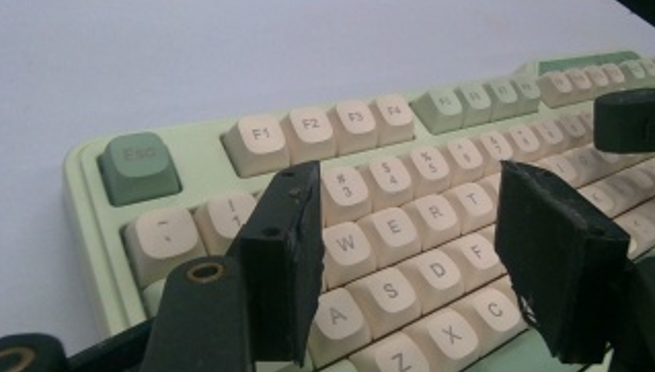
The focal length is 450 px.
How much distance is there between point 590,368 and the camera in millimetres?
132

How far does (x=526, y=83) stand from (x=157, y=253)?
7.43 inches

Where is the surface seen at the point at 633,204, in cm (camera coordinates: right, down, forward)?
(14.0, 0.8, 19.1)

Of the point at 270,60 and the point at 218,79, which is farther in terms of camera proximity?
the point at 270,60

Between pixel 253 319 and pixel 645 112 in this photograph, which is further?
pixel 645 112

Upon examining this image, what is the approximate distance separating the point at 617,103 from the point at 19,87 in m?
0.25

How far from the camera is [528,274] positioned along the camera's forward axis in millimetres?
85

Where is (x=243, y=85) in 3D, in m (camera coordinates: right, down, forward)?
(-0.042, -0.050, 0.229)

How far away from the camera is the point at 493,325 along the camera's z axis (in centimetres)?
12.8

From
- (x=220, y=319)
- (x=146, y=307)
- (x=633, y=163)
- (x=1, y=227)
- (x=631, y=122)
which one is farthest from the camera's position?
(x=633, y=163)

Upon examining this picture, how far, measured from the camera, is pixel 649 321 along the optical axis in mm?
57

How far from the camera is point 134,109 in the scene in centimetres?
20.1

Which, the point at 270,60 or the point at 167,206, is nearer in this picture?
the point at 167,206

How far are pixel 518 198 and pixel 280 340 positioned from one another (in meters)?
0.06

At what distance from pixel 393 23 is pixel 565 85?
13.2cm

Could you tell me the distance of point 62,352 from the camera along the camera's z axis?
6.1 centimetres

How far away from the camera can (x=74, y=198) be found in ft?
0.43

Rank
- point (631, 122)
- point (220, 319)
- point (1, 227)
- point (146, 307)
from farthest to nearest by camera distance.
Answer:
point (631, 122)
point (1, 227)
point (146, 307)
point (220, 319)

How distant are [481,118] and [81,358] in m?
0.18

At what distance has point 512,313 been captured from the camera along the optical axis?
133 mm

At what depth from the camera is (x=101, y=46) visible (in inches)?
8.83

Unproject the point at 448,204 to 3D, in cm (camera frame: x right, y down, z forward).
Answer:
(4.4, 0.7, 15.7)

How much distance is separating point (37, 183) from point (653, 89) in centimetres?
24.7
